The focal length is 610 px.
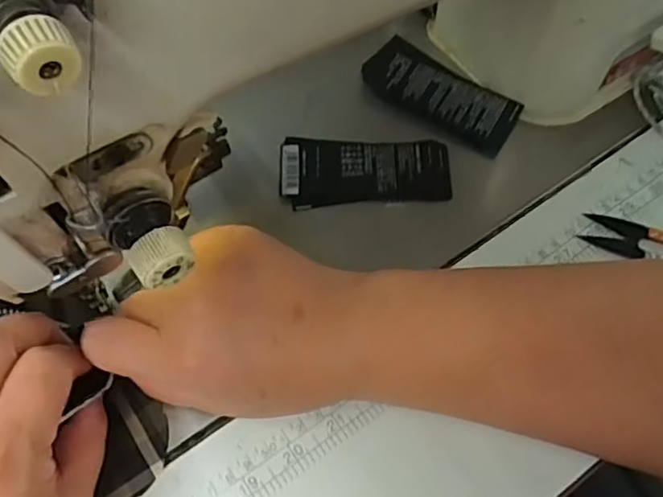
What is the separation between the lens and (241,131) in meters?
0.372

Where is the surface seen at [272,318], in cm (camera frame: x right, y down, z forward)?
(-2.5, 2.9, 25.5)

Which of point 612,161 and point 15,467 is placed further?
point 612,161

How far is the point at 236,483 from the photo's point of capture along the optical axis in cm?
28.6

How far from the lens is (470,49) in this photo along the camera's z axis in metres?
0.384

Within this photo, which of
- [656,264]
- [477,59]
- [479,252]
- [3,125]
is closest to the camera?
[3,125]

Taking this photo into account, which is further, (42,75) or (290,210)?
(290,210)

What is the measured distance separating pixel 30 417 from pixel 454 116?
0.274m

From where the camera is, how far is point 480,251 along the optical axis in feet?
1.108

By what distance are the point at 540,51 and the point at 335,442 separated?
0.787ft

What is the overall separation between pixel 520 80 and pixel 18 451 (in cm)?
31.8

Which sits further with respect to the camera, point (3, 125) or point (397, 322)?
point (397, 322)

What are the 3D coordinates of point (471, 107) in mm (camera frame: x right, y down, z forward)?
(85, -86, 371)

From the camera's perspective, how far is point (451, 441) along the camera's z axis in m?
0.289

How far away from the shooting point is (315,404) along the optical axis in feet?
0.869

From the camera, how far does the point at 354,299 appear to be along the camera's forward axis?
0.906ft

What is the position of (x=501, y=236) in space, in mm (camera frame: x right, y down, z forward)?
(96, -7, 344)

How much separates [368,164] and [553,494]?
0.645 ft

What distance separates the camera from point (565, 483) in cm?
28.5

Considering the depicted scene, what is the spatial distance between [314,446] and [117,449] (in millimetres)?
94

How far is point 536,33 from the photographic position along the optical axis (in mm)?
339

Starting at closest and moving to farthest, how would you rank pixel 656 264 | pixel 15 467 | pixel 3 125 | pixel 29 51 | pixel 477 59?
1. pixel 29 51
2. pixel 3 125
3. pixel 15 467
4. pixel 656 264
5. pixel 477 59

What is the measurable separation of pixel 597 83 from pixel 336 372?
0.759 feet
